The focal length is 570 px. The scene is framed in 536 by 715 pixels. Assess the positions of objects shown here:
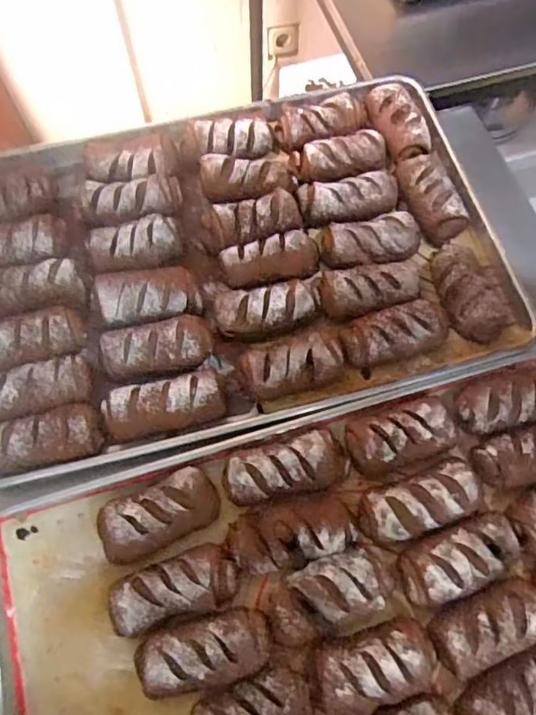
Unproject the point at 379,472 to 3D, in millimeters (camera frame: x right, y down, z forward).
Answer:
(110, 114, 563)

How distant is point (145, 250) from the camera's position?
0.625 m

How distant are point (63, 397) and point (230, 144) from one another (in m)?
0.349

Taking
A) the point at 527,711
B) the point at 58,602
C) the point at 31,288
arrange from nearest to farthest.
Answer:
the point at 527,711 < the point at 58,602 < the point at 31,288

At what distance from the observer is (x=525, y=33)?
89.4 cm

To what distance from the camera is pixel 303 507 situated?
1.741 feet

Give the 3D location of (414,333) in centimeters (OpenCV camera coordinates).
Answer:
(15.0, -2.4, 58.5)

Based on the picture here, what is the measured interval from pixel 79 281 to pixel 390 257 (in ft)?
1.113

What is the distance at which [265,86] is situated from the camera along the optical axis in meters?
1.451

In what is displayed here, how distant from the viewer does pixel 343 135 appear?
68.8 cm

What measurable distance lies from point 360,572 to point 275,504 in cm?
9.7

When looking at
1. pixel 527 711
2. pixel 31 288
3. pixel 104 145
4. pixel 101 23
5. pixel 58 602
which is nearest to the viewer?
pixel 527 711

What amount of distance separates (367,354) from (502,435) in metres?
0.153

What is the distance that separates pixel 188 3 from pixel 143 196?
815 millimetres

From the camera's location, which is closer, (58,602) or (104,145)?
(58,602)

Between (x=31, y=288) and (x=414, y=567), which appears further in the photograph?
(x=31, y=288)

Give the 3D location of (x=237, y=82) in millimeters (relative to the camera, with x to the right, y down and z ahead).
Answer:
(-76, -679, 1420)

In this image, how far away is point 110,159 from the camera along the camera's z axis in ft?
2.179

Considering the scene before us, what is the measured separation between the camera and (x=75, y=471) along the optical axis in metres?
0.542

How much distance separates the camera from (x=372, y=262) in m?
0.635

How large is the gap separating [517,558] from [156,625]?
1.059 feet

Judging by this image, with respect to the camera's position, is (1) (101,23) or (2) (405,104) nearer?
(2) (405,104)

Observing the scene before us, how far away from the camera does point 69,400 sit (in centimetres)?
56.5
